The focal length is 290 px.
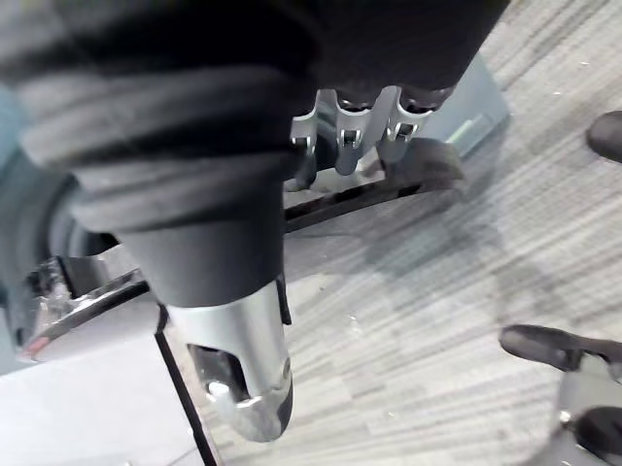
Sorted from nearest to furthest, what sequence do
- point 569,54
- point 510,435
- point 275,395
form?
point 275,395 → point 569,54 → point 510,435

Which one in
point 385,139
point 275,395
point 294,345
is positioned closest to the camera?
point 275,395

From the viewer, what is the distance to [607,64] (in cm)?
42.4

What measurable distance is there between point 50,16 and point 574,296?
686 mm

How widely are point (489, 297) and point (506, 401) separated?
21.6 centimetres

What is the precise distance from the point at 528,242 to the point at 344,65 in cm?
61.0

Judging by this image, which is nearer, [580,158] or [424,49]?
[424,49]

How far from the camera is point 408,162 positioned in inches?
7.15

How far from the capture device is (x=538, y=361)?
1.708 ft

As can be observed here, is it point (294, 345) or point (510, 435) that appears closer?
point (510, 435)

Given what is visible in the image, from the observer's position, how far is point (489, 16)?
64 mm

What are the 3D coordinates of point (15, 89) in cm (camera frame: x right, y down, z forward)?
(-3.7, -2.0, 3.7)

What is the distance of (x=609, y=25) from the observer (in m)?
0.413

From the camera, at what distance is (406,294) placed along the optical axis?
2.265ft

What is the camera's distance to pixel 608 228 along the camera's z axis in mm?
456

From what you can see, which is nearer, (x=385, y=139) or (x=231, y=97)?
(x=231, y=97)

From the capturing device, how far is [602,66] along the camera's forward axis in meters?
0.430

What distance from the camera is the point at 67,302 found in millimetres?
205

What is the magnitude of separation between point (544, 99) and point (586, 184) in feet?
0.511

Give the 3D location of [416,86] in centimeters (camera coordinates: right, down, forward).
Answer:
(3.2, -4.4, 8.3)

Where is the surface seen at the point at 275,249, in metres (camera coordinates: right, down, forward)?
(-0.007, 0.001, 0.069)

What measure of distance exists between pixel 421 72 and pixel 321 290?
2.656 feet

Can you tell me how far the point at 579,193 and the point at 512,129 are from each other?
0.151 metres
